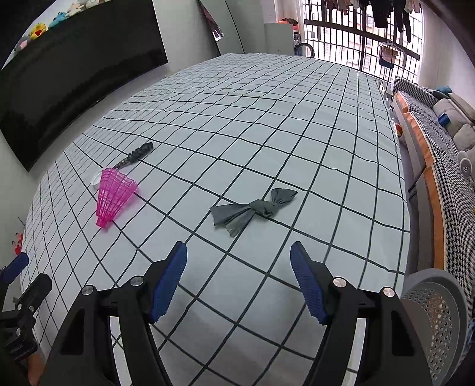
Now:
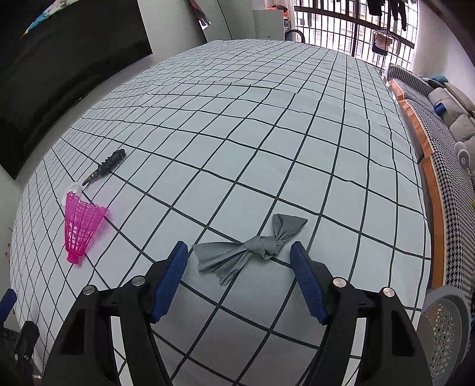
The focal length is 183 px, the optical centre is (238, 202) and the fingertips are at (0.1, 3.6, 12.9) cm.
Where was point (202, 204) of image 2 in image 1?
[218, 182]
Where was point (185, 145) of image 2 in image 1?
[205, 141]
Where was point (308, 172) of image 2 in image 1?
[300, 162]
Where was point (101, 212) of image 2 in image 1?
[133, 187]
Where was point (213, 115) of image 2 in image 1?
[227, 120]
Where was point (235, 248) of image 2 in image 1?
[243, 207]
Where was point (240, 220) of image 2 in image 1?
[247, 192]
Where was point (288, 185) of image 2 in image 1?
[284, 170]
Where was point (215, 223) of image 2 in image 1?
[228, 194]
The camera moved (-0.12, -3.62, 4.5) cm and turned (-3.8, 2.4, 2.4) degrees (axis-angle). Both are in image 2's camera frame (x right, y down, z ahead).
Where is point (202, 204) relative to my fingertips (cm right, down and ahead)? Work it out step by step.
In image 1: (218, 182)
Lens distortion: small
Corrected for the turn = (218, 182) rotated by (3.8, -2.4, -2.4) degrees = (209, 170)
Shift in y = 170 - 204 = -34 px
Pixels from centre = 170 - 202 = -32 px
Depth = (focal length * move down - pixels from centre * move ahead) / shift = (183 * (-3.62) - (-32) * 4.5) / (-34) = (-662.46 - (-144)) / (-34) = -518.46 / (-34) = 15.2 cm
Right of the camera = (x - centre x) * depth / focal length = (202 - 238) * 15.2 / 183 = -3.0 cm
Down from the camera = (y - centre y) * depth / focal length = (204 - 202) * 15.2 / 183 = 0.2 cm
From the fingertips = (right, down, depth) - fingertips = (-3.0, 0.2, 15.2) - (0.1, 3.6, 12.9) = (-3.1, -3.4, 2.3) cm
If I closed now, would that point be between the fingertips? no
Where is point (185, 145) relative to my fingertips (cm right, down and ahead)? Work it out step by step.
In image 1: (205, 141)
Lens distortion: small
Corrected for the turn = (205, 141) rotated by (3.8, -2.4, -2.4) degrees = (193, 128)
Shift in y = 128 - 145 = -17 px
Pixels from centre = 128 - 202 = -74 px
Depth = (focal length * move down - pixels from centre * move ahead) / shift = (183 * (-3.62) - (-74) * 4.5) / (-17) = (-662.46 - (-333)) / (-17) = -329.46 / (-17) = 19.4 cm
Right of the camera ~ -6.0 cm
Down from the camera ~ -6.4 cm
From the fingertips = (right, down, depth) - fingertips = (-6.0, -6.4, 19.4) - (0.1, 3.6, 12.9) = (-6.1, -10.0, 6.5) cm
If I closed now, would that point be between the fingertips? no
